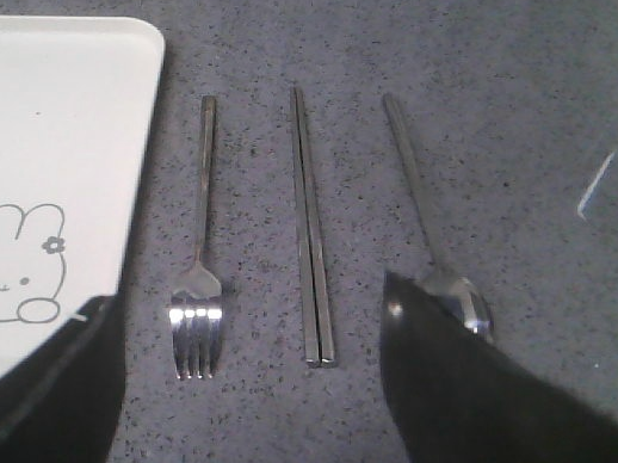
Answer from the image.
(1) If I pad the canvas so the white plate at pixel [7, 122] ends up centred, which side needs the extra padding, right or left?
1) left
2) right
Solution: 1)
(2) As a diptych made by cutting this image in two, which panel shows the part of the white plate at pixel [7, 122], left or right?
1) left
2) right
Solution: 1)
